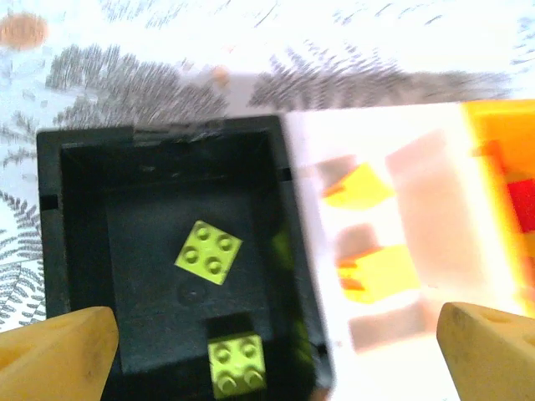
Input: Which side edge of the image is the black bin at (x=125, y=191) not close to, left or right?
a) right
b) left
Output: a
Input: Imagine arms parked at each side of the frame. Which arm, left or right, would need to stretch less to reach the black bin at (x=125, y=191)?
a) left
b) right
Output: a
